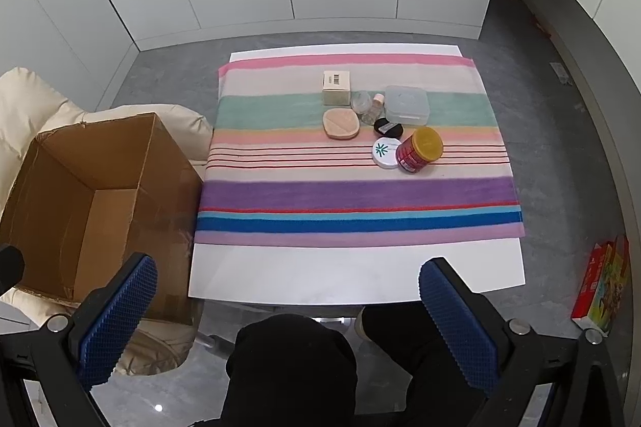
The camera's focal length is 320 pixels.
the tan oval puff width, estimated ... 66 mm
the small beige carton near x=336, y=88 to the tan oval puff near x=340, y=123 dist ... 67 mm
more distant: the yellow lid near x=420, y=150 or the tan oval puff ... The tan oval puff
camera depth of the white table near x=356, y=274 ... 441 mm
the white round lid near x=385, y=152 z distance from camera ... 512 mm
